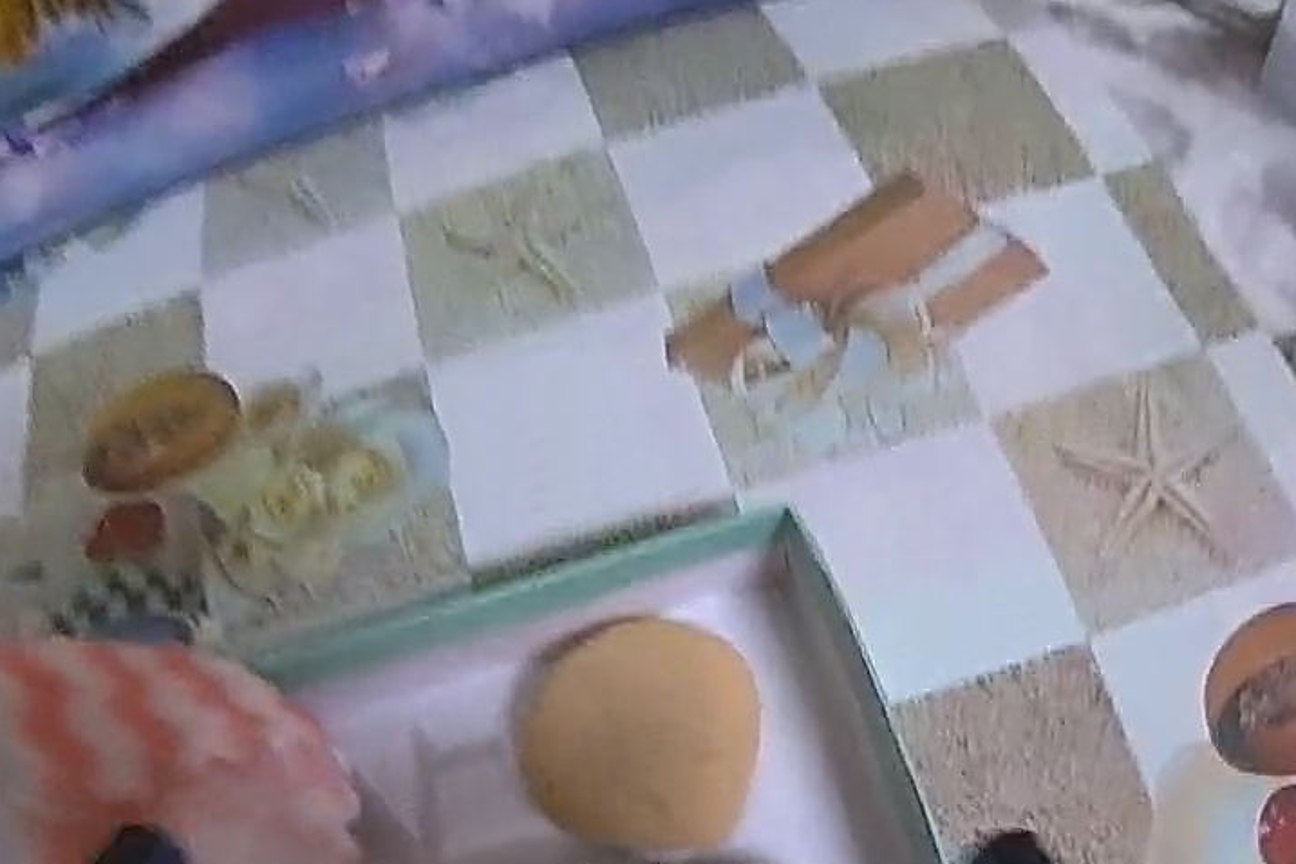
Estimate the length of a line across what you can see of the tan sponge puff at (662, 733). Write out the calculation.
Physical size ≈ 5.4 cm
Edges: (510, 733), (761, 733)
Size in pixels = 761 - 510 = 251 px
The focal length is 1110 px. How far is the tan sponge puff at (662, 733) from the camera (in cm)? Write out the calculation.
Distance = focal length × physical size / size in pixels = 1110 × 5.4 / 251 = 23.9 cm
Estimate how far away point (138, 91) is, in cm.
32.6
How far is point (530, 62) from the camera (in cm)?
34.3
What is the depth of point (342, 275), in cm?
31.6
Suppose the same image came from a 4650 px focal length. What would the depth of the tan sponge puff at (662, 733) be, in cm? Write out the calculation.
Distance = focal length × physical size / size in pixels = 4650 × 5.4 / 251 = 100.0 cm
